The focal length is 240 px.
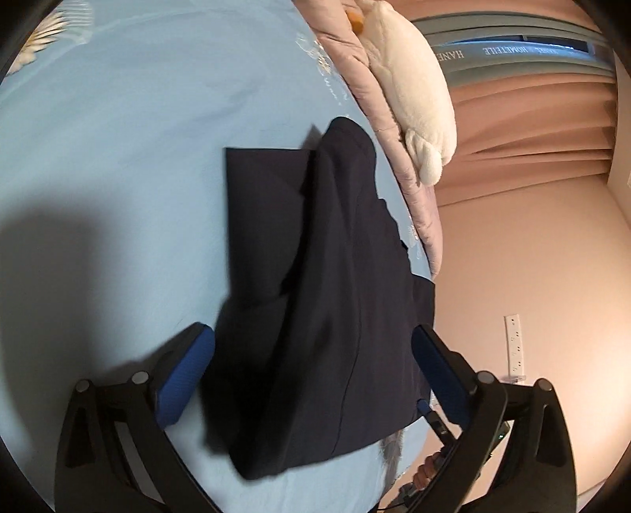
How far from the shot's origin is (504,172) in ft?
3.589

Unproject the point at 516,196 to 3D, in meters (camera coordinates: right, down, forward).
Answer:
(1.324, -0.424, 1.141)

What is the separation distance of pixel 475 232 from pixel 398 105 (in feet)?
3.817

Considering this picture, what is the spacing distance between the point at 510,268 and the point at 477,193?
55.3 centimetres

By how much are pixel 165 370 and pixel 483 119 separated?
1.486 m

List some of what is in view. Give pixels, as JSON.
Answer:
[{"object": "light blue bedsheet", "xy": [118, 157]}, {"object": "dark navy garment", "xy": [315, 284]}]

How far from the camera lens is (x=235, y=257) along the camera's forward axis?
12.4 cm

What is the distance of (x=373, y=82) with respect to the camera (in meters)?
0.417

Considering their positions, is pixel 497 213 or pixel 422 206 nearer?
pixel 422 206

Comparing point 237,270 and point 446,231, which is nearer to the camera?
point 237,270

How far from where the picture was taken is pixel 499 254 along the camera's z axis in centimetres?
112.3

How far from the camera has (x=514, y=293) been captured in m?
0.982

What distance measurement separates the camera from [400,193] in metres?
0.635

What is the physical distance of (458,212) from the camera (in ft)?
4.554

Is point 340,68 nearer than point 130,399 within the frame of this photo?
No

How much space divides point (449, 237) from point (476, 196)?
14.54 inches

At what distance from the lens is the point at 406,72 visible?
38.1 centimetres

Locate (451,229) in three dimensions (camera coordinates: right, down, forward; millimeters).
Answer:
(881, -201, 1376)
